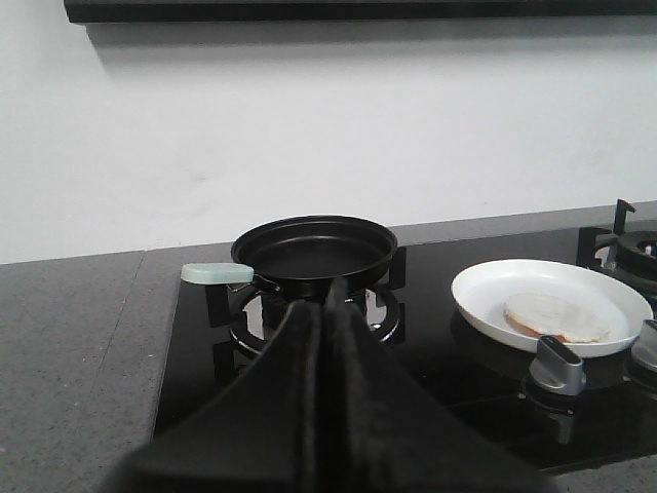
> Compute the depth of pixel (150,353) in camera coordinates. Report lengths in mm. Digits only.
486
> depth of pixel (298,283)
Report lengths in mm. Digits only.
431
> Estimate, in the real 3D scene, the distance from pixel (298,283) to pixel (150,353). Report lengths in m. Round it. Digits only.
0.17
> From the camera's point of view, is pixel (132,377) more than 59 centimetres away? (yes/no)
no
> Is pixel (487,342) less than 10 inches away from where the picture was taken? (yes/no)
no
